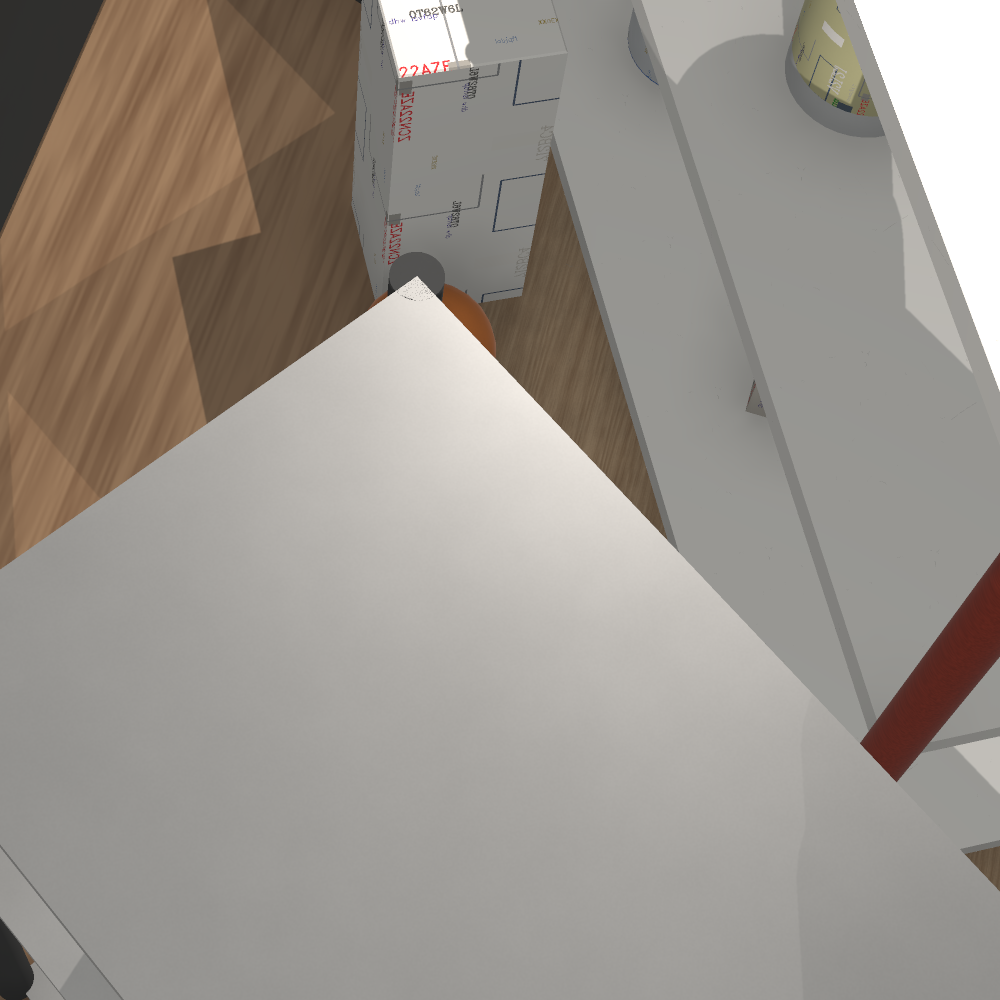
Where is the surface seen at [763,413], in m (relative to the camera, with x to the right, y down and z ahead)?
(0.126, -0.041, 1.066)

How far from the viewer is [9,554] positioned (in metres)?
1.02

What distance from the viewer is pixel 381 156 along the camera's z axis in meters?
0.99

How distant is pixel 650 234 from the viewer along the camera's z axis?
1.11 metres

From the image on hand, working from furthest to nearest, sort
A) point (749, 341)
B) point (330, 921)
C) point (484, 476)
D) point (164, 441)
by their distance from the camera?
point (164, 441), point (749, 341), point (484, 476), point (330, 921)

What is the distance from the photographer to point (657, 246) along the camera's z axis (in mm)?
1104

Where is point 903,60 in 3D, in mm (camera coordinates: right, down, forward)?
(125, -136, 690)

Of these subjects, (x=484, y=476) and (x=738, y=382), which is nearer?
(x=484, y=476)

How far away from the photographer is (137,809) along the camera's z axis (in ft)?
1.93

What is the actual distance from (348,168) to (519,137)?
0.583ft

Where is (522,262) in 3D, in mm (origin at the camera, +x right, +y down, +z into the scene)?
(11, -114, 1069)

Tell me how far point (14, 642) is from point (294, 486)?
8.9 centimetres

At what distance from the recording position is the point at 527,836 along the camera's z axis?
59.4 cm

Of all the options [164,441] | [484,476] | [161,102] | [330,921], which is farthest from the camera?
[161,102]

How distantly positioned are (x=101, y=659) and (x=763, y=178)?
1.317 ft

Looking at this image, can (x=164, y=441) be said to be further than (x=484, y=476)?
Yes

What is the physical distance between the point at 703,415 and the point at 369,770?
0.50m

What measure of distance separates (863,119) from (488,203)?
190 mm

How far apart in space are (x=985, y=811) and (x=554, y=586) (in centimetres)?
43.8

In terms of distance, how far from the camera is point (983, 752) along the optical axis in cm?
100.7

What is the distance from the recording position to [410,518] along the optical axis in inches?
24.77

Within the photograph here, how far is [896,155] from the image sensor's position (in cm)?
68.7

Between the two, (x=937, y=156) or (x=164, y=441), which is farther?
(x=164, y=441)
